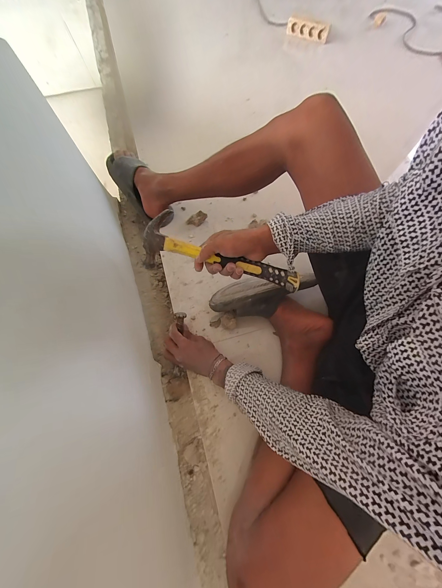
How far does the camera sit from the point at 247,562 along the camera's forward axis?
328 millimetres

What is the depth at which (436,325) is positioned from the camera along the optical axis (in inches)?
8.79

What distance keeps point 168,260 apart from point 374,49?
5.420 feet

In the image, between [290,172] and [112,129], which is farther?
[112,129]

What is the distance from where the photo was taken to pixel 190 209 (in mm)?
729

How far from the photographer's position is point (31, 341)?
1.925 ft

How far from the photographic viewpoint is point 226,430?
1.610ft

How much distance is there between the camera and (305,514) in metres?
0.346

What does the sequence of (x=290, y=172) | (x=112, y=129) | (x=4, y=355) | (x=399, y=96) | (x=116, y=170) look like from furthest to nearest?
1. (x=399, y=96)
2. (x=112, y=129)
3. (x=116, y=170)
4. (x=4, y=355)
5. (x=290, y=172)

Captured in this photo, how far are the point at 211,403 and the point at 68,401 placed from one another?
1.160ft

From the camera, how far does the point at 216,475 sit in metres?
0.464

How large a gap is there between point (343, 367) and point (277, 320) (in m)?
0.163

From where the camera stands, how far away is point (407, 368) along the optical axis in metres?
0.246

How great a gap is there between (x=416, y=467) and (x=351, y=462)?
76 millimetres

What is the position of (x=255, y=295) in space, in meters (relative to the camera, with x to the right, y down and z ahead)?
(0.076, 0.003, 0.491)

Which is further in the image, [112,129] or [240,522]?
[112,129]

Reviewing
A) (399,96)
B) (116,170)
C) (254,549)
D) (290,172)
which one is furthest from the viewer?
(399,96)

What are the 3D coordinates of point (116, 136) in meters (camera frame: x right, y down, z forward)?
(-0.469, -0.710, 1.015)

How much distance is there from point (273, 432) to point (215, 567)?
319 millimetres

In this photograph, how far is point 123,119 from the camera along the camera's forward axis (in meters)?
1.065

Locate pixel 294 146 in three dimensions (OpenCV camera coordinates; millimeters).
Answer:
(142, -287, 440)

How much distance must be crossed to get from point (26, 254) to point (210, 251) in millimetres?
552

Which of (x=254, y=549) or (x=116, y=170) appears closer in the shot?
(x=254, y=549)
